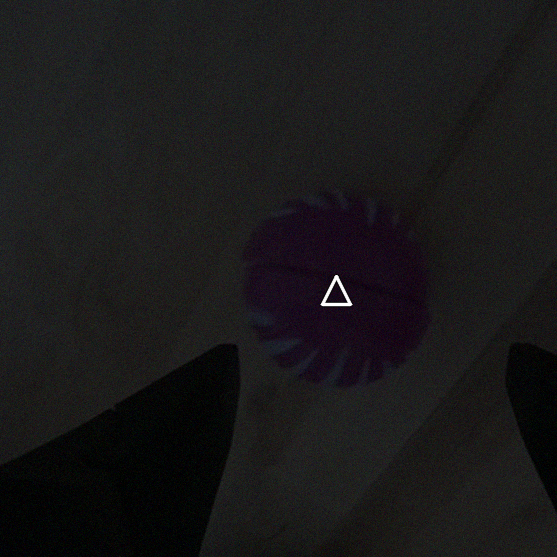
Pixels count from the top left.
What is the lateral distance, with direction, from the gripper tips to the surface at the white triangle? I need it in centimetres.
Left: 0.9cm.
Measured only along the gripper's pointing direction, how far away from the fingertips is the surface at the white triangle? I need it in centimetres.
2.3cm.
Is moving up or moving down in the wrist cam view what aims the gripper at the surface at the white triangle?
Up.
